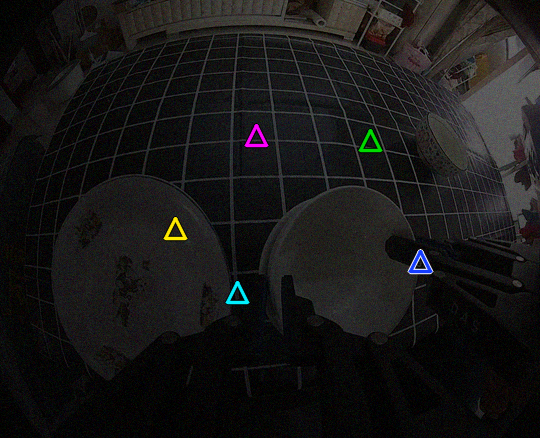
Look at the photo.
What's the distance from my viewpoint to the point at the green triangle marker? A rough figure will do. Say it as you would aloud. two hundred forty-four millimetres
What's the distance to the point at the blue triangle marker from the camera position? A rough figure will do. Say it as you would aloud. one hundred ten millimetres
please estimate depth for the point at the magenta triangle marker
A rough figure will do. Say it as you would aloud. two hundred twenty millimetres
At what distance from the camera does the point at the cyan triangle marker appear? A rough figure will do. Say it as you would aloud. one hundred seventy-eight millimetres
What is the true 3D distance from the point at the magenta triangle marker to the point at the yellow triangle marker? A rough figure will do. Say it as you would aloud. one hundred thirty-eight millimetres
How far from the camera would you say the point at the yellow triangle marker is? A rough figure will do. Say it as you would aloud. one hundred fifty-six millimetres
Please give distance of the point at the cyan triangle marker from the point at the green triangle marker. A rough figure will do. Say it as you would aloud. two hundred fifty millimetres
